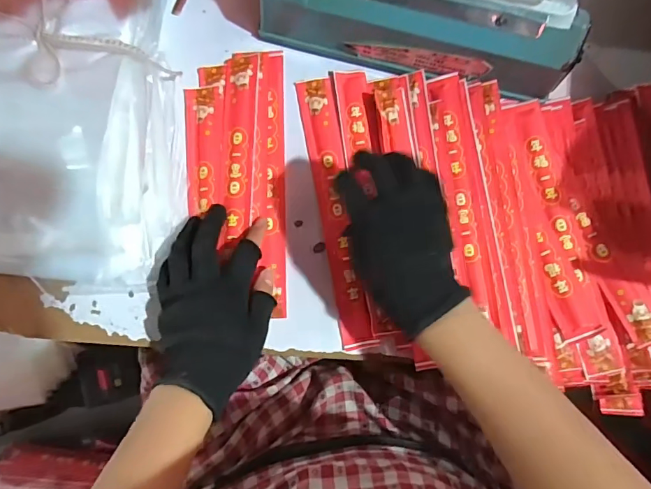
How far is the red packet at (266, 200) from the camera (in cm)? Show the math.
Edge pixels: (273, 51), (273, 316)
Real size ~ 26.3 cm
Apparent size = 316 - 51 = 265 px
Focal length ~ 430 px
Distance = focal length * real size / apparent size = 430 * 26.3 / 265 = 42.7 cm
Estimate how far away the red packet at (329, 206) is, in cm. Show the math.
Edge pixels: (312, 79), (362, 351)
Real size ~ 27.4 cm
Apparent size = sqrt((362 - 312)**2 + (351 - 79)**2) = 277 px
Distance = focal length * real size / apparent size = 430 * 27.4 / 277 = 42.5 cm
